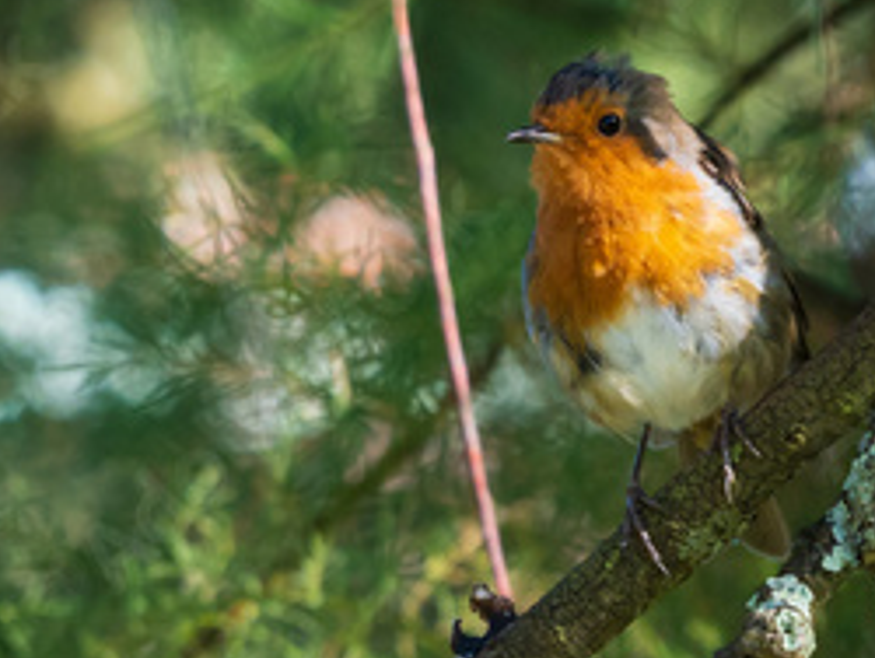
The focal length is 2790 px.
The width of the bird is 6.6 centimeters.
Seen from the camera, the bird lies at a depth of 71.0 centimeters.
